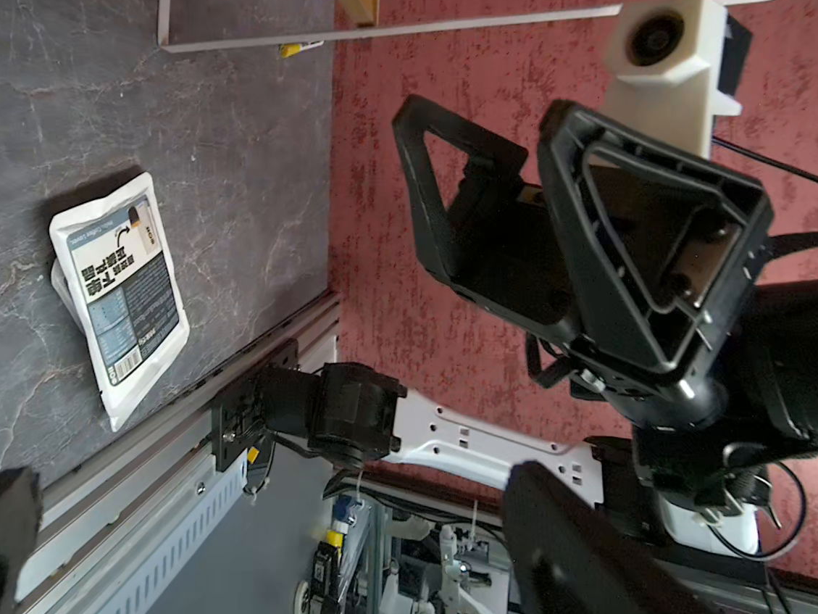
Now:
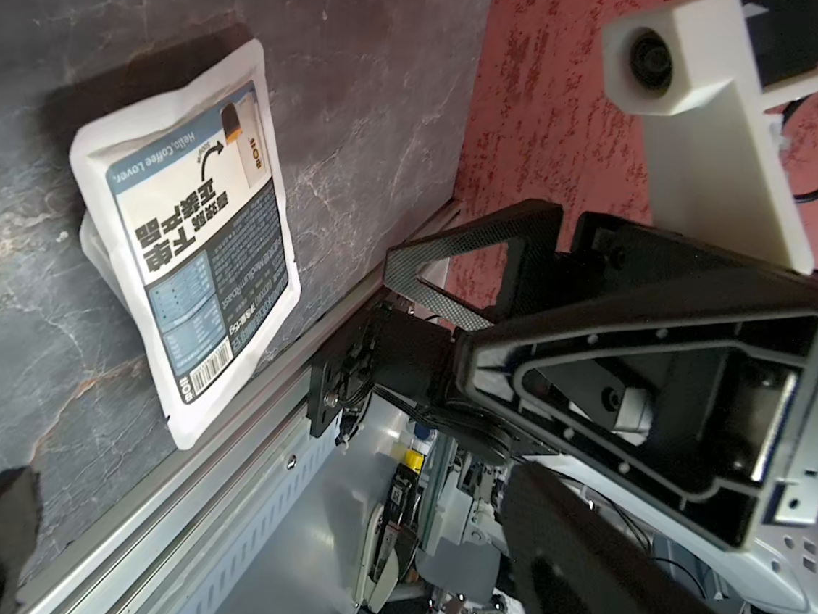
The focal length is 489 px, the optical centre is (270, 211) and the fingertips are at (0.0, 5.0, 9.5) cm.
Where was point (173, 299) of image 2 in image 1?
[103, 314]
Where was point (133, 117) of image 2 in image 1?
[81, 211]
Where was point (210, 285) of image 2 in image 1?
[125, 309]
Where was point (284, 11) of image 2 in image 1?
[165, 157]
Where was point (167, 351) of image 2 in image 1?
[100, 347]
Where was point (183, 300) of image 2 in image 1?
[109, 315]
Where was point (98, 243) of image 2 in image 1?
[61, 278]
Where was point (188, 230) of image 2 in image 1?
[110, 274]
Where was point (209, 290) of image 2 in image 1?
[124, 312]
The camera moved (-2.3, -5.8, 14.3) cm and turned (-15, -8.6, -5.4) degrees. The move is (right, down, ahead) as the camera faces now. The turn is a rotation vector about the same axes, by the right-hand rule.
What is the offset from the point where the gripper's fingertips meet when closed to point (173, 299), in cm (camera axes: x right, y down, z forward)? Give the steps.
Same point in image 1: (103, 314)
Lens distortion: small
Corrected for the turn = (103, 314) rotated by (15, 8.6, 5.4) degrees = (181, 171)
Shift in y = 171 - 299 = -128 px
Pixels from centre = 171 - 211 = -40 px
Depth = (focal length * move down - pixels from centre * move ahead) / shift = (489 * (-5.8) - (-40) * 14.3) / (-128) = (-2836.2 - (-572)) / (-128) = -2264.2 / (-128) = 17.7 cm
Right of the camera ~ -3.5 cm
Down from the camera ~ 3.0 cm
Offset = (right, down, depth) - fingertips = (-3.5, 3.0, 17.7) - (0.0, 5.0, 9.5) = (-3.5, -2.0, 8.2) cm
Would closing now pinch that exact spot? no
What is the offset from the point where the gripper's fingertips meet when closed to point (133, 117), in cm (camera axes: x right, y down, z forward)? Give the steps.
Same point in image 1: (81, 211)
Lens distortion: small, but non-square pixels can throw off triangulation
Estimated depth ~ 14.7 cm
Right of the camera = (x - centre x) * depth / focal length = (133 - 270) * 14.7 / 489 = -4.1 cm
Down from the camera = (y - centre y) * depth / focal length = (117 - 211) * 14.7 / 489 = -2.8 cm
Offset = (right, down, depth) - fingertips = (-4.1, -2.8, 14.7) - (0.0, 5.0, 9.5) = (-4.1, -7.8, 5.2) cm
Would closing now pinch that exact spot? no
